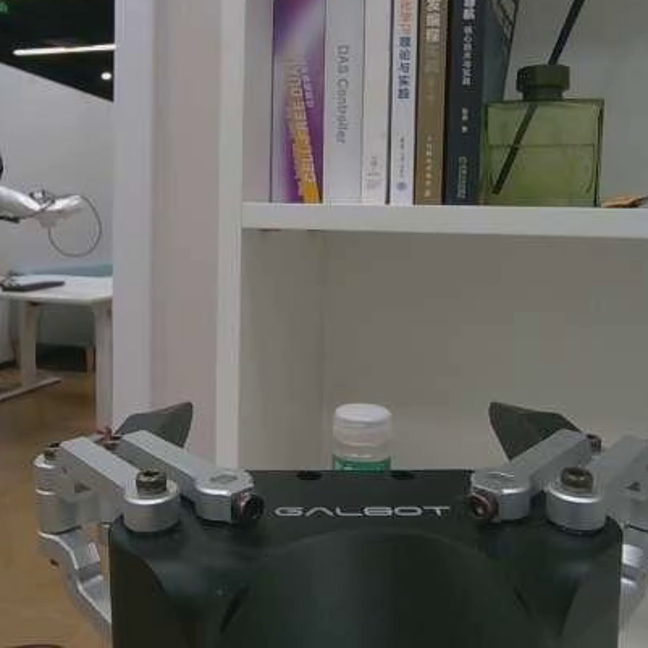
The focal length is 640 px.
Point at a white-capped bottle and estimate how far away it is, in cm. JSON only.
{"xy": [362, 438], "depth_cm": 42.4}
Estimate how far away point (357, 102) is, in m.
0.481
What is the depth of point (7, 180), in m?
4.127
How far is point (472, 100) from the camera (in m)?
0.454
